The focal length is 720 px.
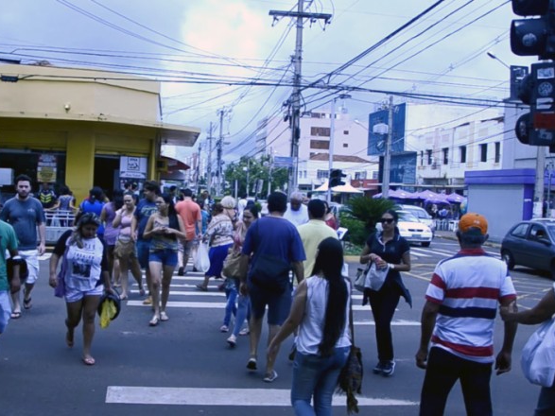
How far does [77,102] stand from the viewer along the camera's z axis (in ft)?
82.3

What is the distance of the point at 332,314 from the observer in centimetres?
477

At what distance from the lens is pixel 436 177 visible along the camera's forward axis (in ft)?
189

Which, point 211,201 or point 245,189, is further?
point 245,189

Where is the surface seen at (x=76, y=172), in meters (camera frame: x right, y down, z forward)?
(-7.03, -1.24, 24.92)

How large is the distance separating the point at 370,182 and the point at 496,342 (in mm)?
59513

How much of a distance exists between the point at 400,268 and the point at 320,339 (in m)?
2.81

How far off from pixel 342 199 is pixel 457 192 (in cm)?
884

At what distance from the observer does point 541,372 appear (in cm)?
428

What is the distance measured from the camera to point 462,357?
4.67 meters

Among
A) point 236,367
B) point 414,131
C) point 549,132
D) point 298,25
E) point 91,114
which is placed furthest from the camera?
point 414,131

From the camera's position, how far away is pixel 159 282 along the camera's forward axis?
964cm

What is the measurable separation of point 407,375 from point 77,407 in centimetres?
344

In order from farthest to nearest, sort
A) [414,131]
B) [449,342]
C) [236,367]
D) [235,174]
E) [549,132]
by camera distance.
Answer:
[235,174], [414,131], [236,367], [549,132], [449,342]

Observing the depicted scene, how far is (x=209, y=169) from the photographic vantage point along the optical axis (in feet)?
245

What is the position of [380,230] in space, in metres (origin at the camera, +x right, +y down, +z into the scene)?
(1.11, 0.24, 7.77)

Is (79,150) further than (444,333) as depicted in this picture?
Yes

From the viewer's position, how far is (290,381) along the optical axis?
280 inches

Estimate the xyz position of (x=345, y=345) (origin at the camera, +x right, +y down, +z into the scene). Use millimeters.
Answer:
(460, 930, 4852)

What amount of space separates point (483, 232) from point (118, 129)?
22175 mm

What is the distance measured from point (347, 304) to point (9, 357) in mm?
4319

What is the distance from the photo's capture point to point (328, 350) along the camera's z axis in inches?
186

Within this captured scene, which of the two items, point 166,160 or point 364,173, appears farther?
point 364,173
